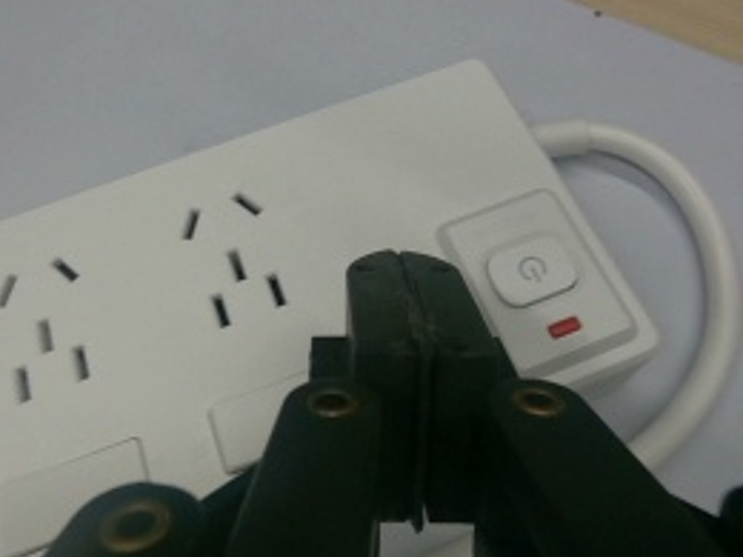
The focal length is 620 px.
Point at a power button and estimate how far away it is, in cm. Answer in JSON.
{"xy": [530, 267], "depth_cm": 13.2}
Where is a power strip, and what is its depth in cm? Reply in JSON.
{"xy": [58, 361], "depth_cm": 13.2}
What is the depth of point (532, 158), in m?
0.147
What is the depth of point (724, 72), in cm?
18.2
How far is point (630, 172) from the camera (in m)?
0.170
